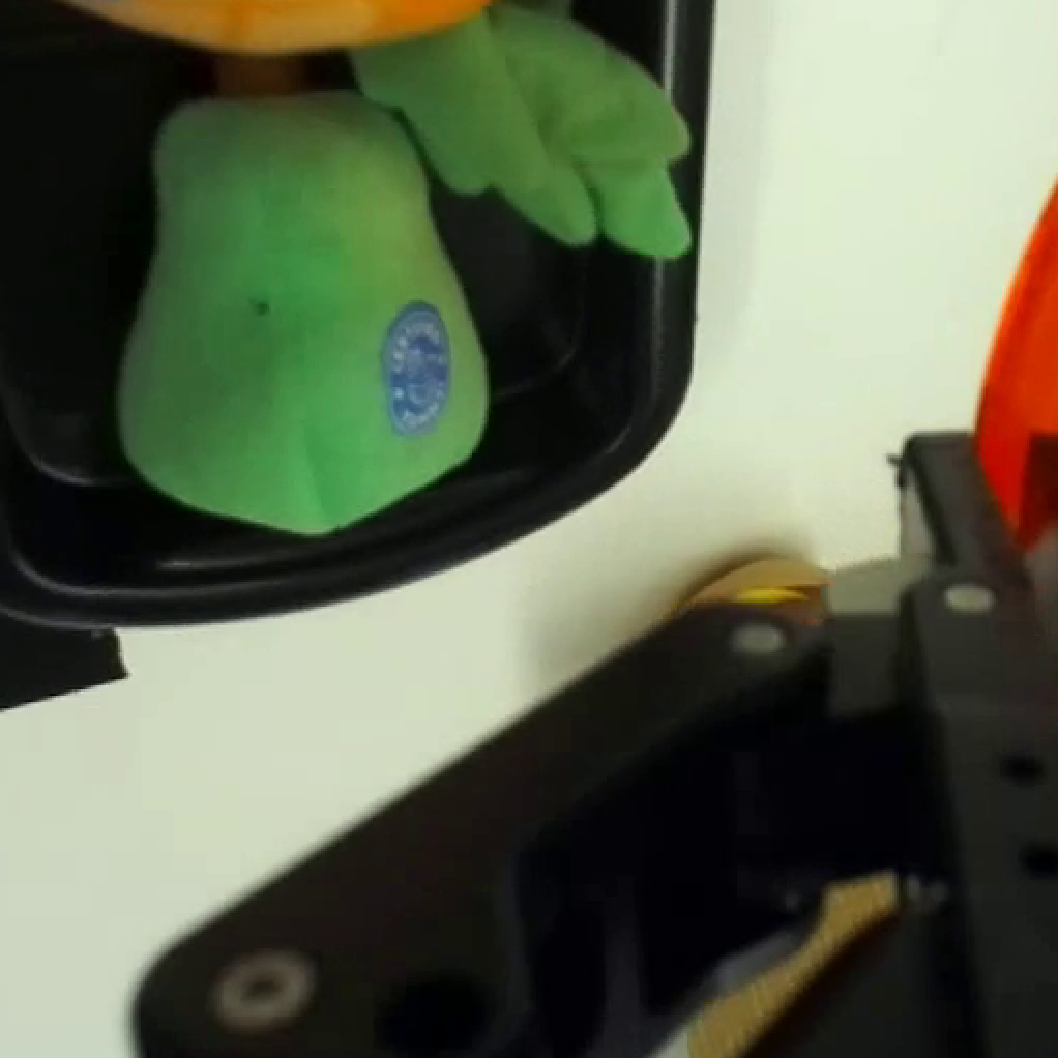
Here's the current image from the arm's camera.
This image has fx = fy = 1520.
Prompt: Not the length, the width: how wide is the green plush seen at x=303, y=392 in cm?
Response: approximately 5.5 centimeters

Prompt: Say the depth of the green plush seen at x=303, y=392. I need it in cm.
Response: approximately 24.8 centimeters

